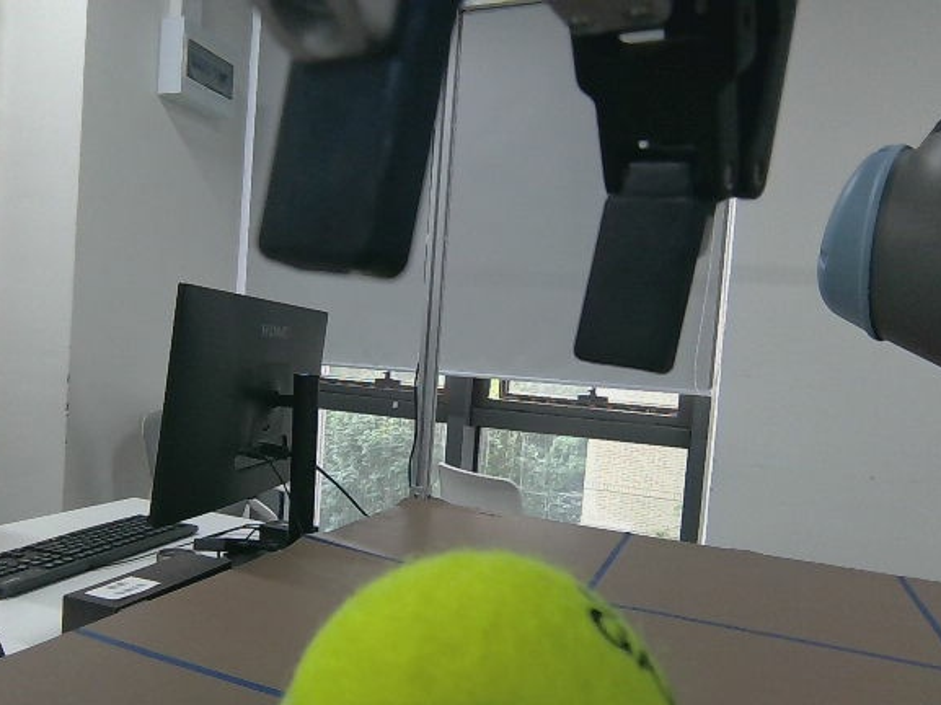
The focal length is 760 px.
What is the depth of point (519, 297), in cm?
253.7
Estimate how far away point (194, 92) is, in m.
2.506
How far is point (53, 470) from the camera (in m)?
2.215
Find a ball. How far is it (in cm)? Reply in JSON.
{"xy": [473, 665], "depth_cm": 13.3}
